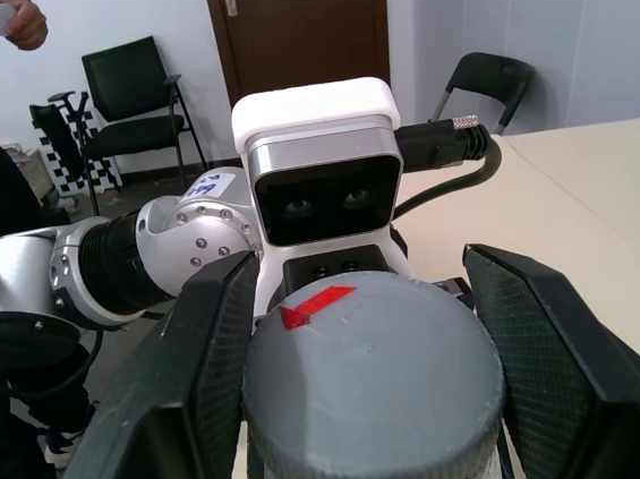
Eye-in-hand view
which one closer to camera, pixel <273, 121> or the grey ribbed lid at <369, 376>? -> grey ribbed lid at <369, 376>
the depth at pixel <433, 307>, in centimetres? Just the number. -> 8.5
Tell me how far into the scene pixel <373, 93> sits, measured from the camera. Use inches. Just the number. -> 4.9
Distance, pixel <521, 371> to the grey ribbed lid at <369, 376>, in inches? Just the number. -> 1.0
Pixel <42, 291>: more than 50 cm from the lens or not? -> no
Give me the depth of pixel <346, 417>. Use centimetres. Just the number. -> 6.9
